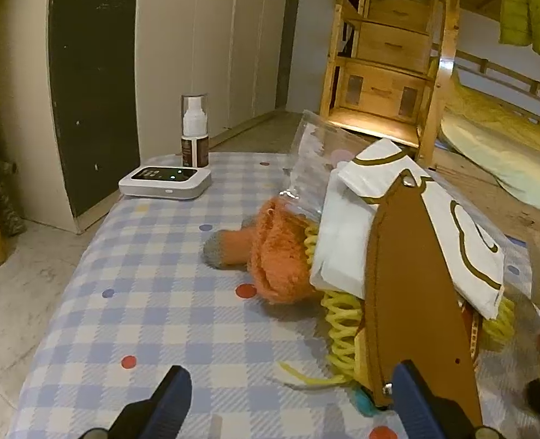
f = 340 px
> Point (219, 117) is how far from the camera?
It's about 180.6 cm away.
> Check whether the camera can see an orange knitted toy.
Yes
